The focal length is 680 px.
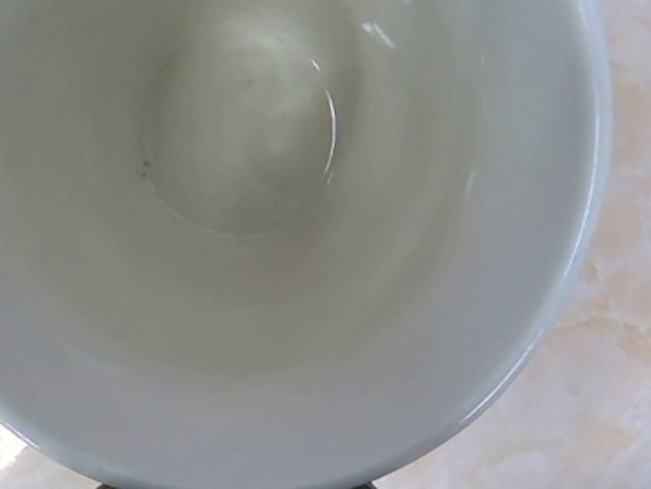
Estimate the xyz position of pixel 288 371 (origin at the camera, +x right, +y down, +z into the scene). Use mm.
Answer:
(-5, 18, 98)

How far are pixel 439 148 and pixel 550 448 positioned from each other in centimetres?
14.2

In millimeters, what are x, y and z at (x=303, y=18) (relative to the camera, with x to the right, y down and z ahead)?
(-5, -47, 147)

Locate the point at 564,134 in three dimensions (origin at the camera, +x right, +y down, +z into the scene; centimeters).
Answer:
(2.8, -1.3, 8.5)

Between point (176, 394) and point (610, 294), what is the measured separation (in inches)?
6.38

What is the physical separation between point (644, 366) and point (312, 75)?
0.139 metres

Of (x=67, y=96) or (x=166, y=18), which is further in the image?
(x=166, y=18)

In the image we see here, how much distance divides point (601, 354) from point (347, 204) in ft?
0.373

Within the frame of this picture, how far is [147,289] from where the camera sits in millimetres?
117

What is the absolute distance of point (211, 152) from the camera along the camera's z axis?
0.165 m

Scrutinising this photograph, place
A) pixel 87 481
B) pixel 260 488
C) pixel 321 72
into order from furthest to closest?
pixel 87 481, pixel 321 72, pixel 260 488

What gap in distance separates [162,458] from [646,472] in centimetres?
19.5

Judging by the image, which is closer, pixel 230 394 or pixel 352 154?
pixel 230 394

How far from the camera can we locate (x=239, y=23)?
0.503 feet

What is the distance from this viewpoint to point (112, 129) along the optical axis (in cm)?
13.7

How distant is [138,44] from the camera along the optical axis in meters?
0.135

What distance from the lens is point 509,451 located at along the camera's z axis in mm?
217

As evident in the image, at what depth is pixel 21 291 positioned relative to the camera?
87 millimetres

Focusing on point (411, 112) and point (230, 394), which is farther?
point (411, 112)

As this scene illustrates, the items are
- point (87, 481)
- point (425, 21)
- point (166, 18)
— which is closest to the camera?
point (425, 21)

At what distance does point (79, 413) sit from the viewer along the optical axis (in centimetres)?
7.9

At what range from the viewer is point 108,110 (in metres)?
0.134
